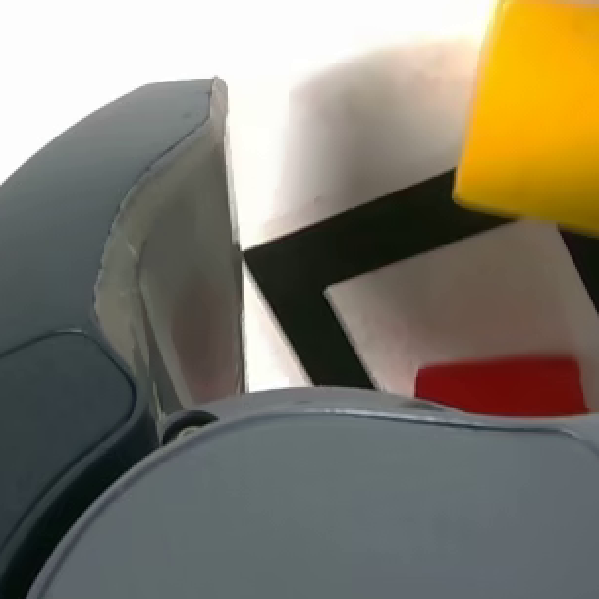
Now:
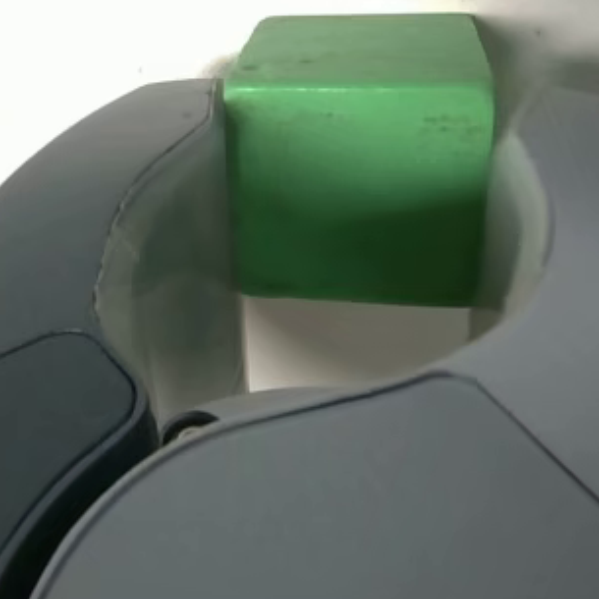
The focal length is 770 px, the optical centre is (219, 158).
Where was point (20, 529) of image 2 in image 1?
on the gripper
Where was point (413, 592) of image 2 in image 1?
on the gripper
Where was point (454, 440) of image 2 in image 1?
on the gripper
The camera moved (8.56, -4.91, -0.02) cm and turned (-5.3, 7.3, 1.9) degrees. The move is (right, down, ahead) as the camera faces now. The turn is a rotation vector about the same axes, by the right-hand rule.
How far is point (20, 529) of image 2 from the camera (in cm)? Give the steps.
Same point in image 1: it moves with the camera, so can't triangulate
Depth ≈ 5.9 cm
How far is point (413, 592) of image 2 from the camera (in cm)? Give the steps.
Same point in image 1: it moves with the camera, so can't triangulate
Depth ≈ 4.9 cm
